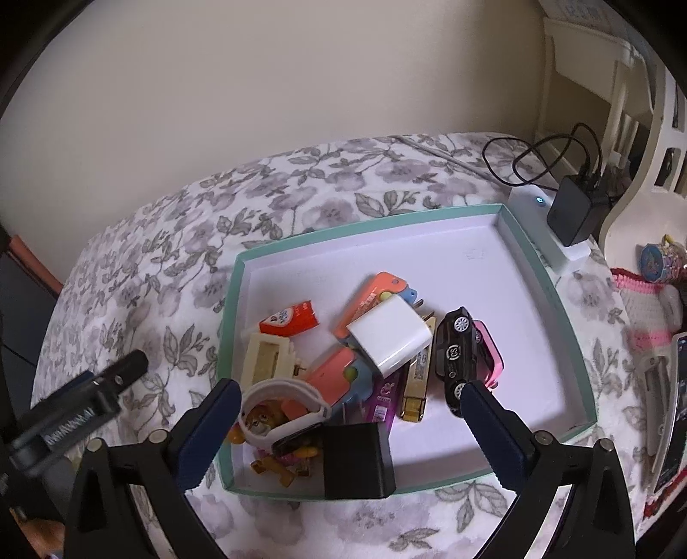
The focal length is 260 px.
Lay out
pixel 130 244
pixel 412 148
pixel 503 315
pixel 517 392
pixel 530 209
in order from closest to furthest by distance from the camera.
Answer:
pixel 517 392 < pixel 503 315 < pixel 530 209 < pixel 412 148 < pixel 130 244

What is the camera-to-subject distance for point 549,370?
0.558 ft

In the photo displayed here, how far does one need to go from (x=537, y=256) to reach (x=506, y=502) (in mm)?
210

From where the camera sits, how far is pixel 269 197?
1.169ft

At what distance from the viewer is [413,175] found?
32.0 cm

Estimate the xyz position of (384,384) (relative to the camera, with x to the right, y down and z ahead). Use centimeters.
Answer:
(2.6, 6.0, 18.6)

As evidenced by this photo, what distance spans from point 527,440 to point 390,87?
498mm

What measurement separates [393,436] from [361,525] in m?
0.077

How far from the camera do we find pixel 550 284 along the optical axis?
18.1 cm

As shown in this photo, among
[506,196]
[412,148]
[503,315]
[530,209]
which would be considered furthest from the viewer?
[412,148]

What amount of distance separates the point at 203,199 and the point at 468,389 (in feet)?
1.647

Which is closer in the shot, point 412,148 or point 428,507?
point 428,507

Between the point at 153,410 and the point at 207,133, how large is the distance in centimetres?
48.8

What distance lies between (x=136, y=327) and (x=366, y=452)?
35.2 cm

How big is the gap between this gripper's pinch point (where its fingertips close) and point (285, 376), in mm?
81

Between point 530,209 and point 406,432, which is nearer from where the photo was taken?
point 406,432

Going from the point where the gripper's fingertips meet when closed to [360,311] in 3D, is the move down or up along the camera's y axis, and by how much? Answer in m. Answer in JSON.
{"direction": "up", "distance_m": 0.030}

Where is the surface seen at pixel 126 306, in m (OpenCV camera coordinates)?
(-0.361, 0.006, 0.318)

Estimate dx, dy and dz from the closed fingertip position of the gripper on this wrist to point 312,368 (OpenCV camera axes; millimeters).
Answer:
(-31, 17, 83)

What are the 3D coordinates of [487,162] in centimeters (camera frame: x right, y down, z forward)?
(19.3, -19.4, 29.2)

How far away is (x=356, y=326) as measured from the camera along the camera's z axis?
173mm

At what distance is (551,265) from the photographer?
21.7 cm

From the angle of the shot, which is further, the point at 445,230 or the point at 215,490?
the point at 445,230

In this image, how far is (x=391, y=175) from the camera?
1.077 feet

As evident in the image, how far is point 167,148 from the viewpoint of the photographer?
0.399 m

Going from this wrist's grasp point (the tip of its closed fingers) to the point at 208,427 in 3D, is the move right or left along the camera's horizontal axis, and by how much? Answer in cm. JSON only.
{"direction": "left", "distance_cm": 5.0}

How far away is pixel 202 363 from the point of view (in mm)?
240
